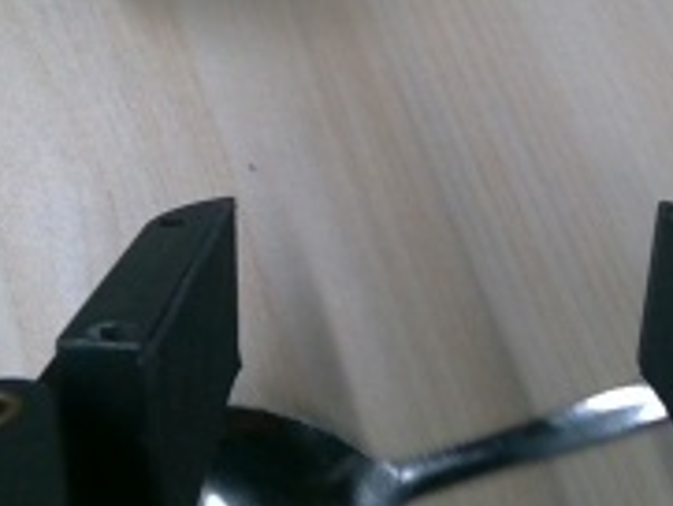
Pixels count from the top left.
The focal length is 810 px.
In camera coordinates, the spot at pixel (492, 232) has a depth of 135 millimetres.
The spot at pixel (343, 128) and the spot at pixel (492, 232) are 31 millimetres apart.
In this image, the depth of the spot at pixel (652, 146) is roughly 139 millimetres.
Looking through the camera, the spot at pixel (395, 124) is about 140 millimetres away.
